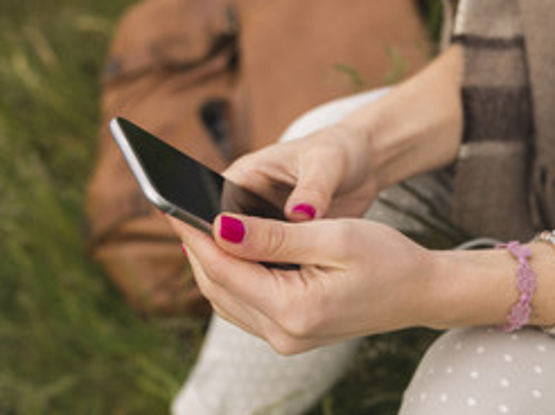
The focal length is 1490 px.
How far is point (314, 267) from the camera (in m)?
0.945
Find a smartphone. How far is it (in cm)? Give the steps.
Pixel: (183, 181)
Edge pixels: (111, 131), (285, 219)
Apparent size = √((285 − 111)² + (219 − 131)²) = 195 px
Actual size ≈ 12.0 cm
Distance from the camera = focal length × actual size / apparent size = 1490 × 12.0 / 195 = 91.7 cm
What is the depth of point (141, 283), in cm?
137.6
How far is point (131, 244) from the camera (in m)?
1.375
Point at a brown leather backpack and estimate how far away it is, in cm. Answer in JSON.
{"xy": [244, 68], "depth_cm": 141.6}
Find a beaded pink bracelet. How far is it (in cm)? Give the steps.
Pixel: (522, 287)
Edge pixels: (517, 330), (522, 246)
Apparent size = √((522 − 517)² + (330 − 246)²) = 84 px
Actual size ≈ 5.4 cm
Distance from the camera = focal length × actual size / apparent size = 1490 × 5.4 / 84 = 95.8 cm
